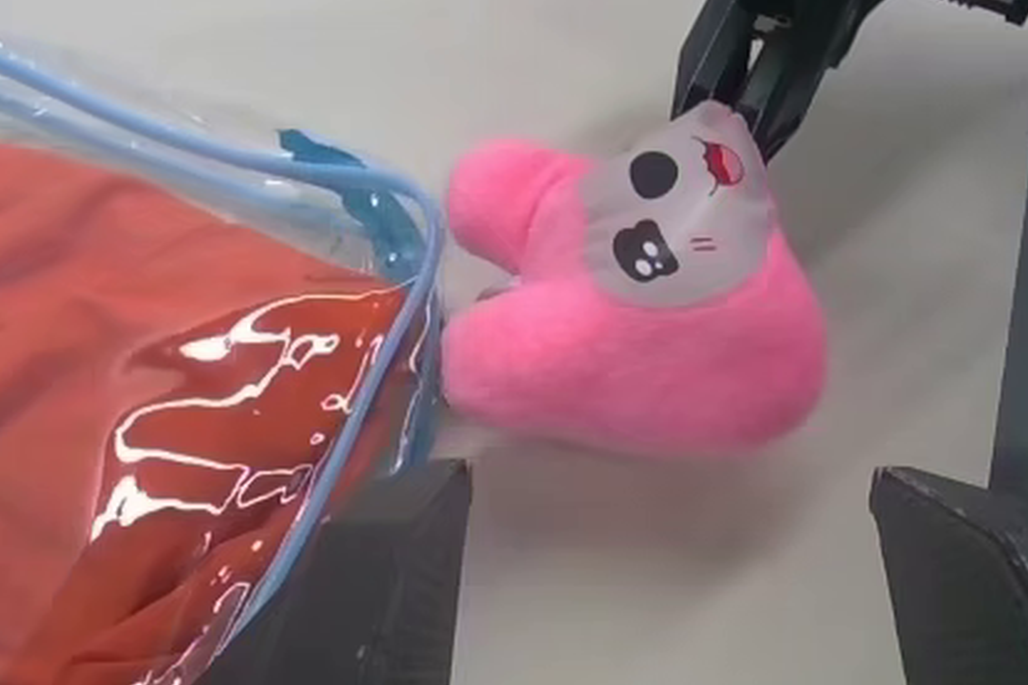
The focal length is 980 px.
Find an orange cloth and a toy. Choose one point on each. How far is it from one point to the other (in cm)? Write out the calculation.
Orange cloth: at (88, 388), depth ≈ 23.8 cm
Toy: at (654, 326), depth ≈ 22.2 cm
Gap in the image plane ≈ 13.8 cm
Depth gap = 23.8 - 22.2 = 1.6 cm
Distance = sqrt(gap in the image plane^2 + depth gap^2) = sqrt(13.8^2 + 1.6^2) = 13.9 cm
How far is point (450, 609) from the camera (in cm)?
9.2
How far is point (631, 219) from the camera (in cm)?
22.7
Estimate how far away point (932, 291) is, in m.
0.294
